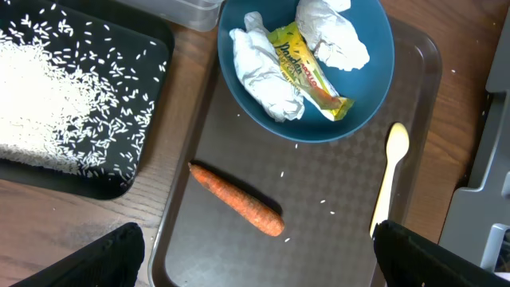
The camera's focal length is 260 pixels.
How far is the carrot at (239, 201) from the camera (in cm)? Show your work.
Real size ≈ 13.0 cm
Edge pixels: (188, 165), (282, 231)
Apparent size = √((282 − 188)² + (231 − 165)²) = 115 px
Distance from the camera = focal length × real size / apparent size = 260 × 13.0 / 115 = 29.4 cm
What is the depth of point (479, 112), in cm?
38.8
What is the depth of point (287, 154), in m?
0.32
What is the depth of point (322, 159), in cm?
33.0
